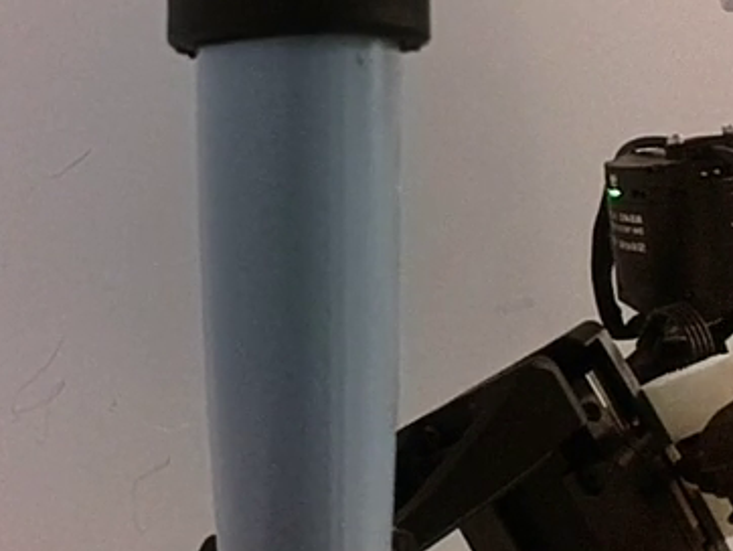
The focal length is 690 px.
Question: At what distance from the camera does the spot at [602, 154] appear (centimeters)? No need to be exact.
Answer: The depth is 43 centimeters.

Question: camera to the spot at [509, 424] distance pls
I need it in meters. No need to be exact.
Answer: I'd estimate 0.16 meters.

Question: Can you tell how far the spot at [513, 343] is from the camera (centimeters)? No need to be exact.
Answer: It's roughly 46 centimeters from the lens.

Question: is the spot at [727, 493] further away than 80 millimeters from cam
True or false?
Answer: True.

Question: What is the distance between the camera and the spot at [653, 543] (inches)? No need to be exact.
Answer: Somewhere near 6 inches.

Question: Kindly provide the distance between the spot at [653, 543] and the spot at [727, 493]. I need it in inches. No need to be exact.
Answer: I get 1 inch.

